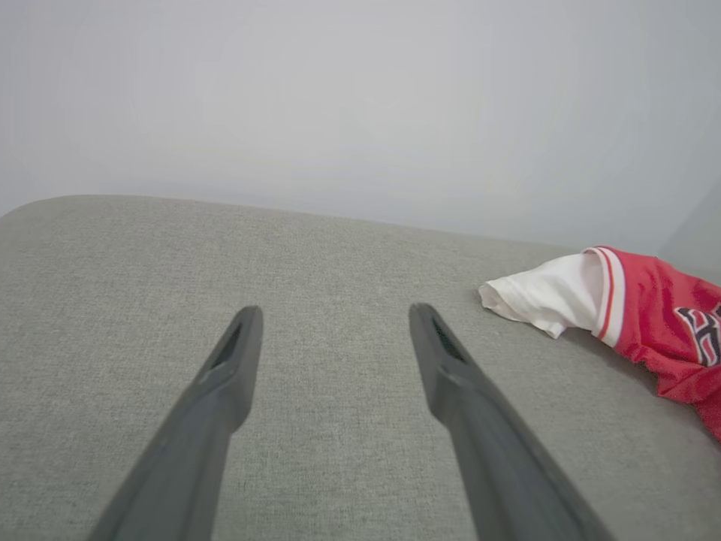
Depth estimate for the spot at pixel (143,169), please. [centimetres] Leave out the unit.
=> 51.6
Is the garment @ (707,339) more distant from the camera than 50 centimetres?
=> nope
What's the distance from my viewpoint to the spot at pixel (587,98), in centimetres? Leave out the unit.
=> 52.6
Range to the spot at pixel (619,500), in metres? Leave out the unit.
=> 0.223
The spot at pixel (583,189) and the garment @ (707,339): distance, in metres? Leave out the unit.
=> 0.407
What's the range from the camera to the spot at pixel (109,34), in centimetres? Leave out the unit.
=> 40.4
